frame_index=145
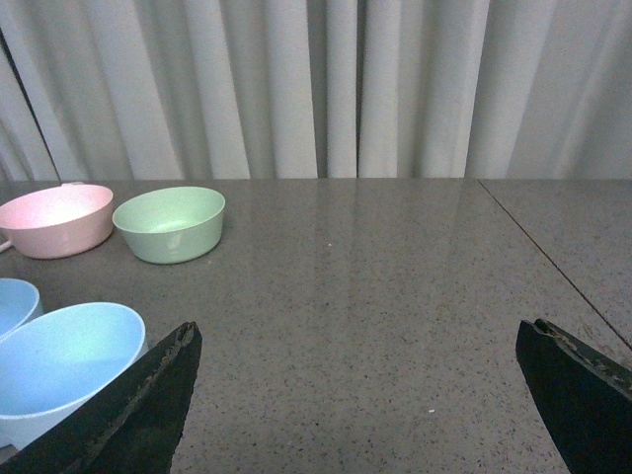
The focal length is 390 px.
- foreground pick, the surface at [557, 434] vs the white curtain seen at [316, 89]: the surface at [557, 434]
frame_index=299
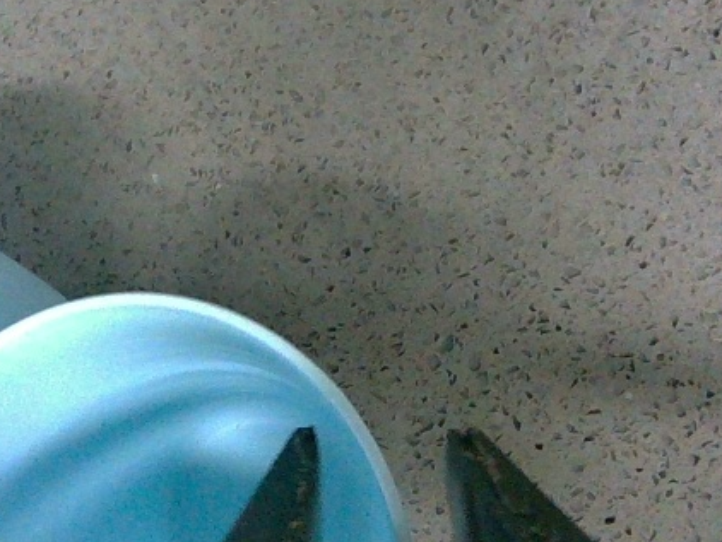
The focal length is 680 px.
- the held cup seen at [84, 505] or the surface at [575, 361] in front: the held cup seen at [84, 505]
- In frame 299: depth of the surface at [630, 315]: 16.7 centimetres
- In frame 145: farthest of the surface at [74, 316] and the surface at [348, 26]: the surface at [348, 26]
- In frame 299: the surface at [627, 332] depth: 16.6 centimetres
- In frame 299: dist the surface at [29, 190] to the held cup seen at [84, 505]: 10.5 centimetres
